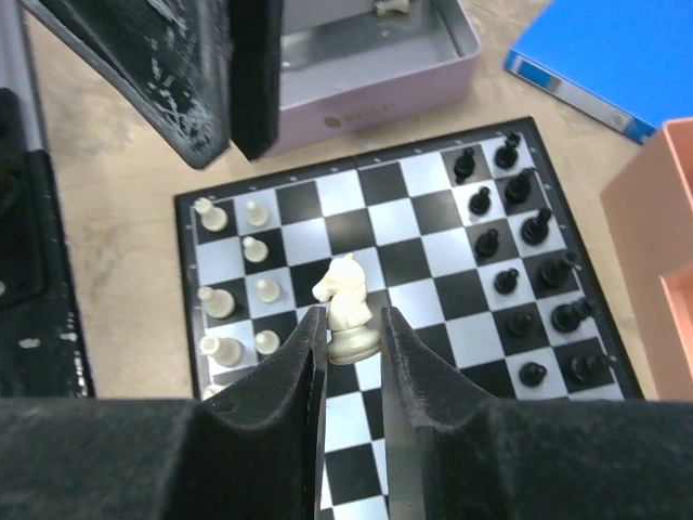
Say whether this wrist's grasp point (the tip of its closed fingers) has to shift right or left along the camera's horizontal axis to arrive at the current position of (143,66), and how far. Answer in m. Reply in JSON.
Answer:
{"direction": "left", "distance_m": 0.054}

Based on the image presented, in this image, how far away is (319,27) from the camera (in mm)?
418

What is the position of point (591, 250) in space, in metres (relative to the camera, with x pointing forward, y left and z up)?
(0.335, -0.178, 0.007)

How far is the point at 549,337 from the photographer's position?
302mm

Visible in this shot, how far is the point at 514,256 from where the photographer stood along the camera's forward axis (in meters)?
0.322

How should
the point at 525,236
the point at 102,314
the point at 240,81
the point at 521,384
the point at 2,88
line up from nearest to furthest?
the point at 240,81
the point at 521,384
the point at 525,236
the point at 102,314
the point at 2,88

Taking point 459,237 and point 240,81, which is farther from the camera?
point 459,237

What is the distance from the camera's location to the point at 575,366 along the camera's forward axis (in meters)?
0.289

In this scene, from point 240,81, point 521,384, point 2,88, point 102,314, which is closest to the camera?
point 240,81

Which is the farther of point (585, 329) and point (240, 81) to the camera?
point (585, 329)

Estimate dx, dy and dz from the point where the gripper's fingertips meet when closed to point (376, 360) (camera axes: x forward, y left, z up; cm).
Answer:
(15.7, -1.7, -4.8)

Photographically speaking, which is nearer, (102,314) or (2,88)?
(102,314)

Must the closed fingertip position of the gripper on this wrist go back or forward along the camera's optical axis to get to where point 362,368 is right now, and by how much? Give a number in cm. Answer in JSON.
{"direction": "forward", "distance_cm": 15.7}

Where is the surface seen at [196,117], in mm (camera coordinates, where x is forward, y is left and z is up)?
(121, 38, 36)

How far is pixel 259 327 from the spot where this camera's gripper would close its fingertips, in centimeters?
18.4

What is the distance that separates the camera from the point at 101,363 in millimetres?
340

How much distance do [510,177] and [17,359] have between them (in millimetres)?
380

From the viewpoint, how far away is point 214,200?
35.6cm

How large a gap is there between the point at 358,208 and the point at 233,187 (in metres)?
0.097

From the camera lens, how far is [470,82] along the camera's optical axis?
366mm

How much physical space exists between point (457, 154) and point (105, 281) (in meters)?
0.283

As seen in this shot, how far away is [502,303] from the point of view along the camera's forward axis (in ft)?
1.022

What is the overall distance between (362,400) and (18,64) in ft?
1.401

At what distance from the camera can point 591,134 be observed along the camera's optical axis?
366mm

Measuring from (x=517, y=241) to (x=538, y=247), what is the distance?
0.015 m

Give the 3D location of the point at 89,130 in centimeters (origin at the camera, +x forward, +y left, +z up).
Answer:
(40.7, 22.0, 11.1)

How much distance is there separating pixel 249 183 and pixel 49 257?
164mm
